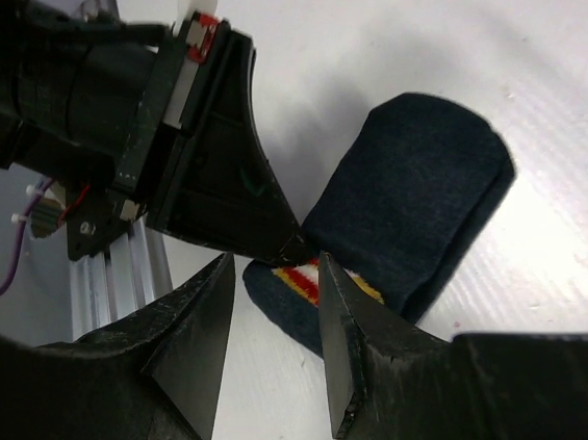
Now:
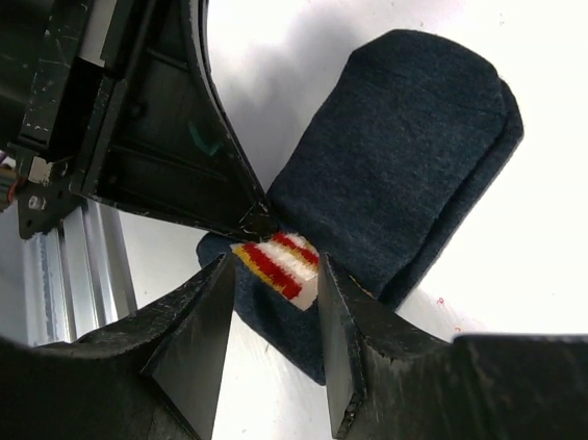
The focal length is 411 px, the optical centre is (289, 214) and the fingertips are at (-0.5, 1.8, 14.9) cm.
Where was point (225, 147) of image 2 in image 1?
[269, 189]
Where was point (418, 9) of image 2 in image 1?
[426, 77]
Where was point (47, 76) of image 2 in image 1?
[137, 136]
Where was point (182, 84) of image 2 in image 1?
[236, 139]
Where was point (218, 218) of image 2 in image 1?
[261, 248]
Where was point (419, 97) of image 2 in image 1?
[429, 146]
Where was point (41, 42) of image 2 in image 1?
[134, 110]
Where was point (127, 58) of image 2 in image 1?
[197, 121]
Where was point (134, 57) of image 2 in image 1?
[202, 120]
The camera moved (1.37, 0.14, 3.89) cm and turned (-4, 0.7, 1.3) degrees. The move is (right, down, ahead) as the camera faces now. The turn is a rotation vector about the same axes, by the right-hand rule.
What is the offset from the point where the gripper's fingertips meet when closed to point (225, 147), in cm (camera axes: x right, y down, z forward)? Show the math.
Same point in image 1: (269, 189)
Lens distortion: small
Without the rotation = (269, 189) rotated by (4, -0.7, -1.3) degrees = (263, 161)
Parallax in x = 263 - 225 = 38 px
Pixels from centre = 263 - 289 = -26 px
Depth = (focal length * move right - pixels from centre * move ahead) / parallax = (411 * 1.37 - (-26) * 3.89) / 38 = (563.07 - (-101.14)) / 38 = 664.21 / 38 = 17.5 cm
Right of the camera = (x - centre x) * depth / focal length = (225 - 289) * 17.5 / 411 = -2.7 cm
Down from the camera = (y - centre y) * depth / focal length = (147 - 214) * 17.5 / 411 = -2.9 cm
From the fingertips = (right, down, depth) - fingertips = (-2.7, -2.9, 17.5) - (-0.5, 1.8, 14.9) = (-2.2, -4.7, 2.6) cm
Would closing now pinch that exact spot? no
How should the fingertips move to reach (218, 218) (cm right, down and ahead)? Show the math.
Same point in image 1: (261, 248)
Lens distortion: small
Without the rotation = (261, 248) rotated by (4, -0.7, -1.3) degrees = (257, 220)
Parallax in x = 257 - 218 = 39 px
Pixels from centre = 257 - 289 = -32 px
Depth = (focal length * move right - pixels from centre * move ahead) / parallax = (411 * 1.37 - (-32) * 3.89) / 39 = (563.07 - (-124.48)) / 39 = 687.55 / 39 = 17.6 cm
Right of the camera = (x - centre x) * depth / focal length = (218 - 289) * 17.6 / 411 = -3.0 cm
Down from the camera = (y - centre y) * depth / focal length = (218 - 214) * 17.6 / 411 = 0.2 cm
From the fingertips = (right, down, depth) - fingertips = (-3.0, 0.2, 17.6) - (-0.5, 1.8, 14.9) = (-2.5, -1.6, 2.7) cm
Would closing now pinch that exact spot? no
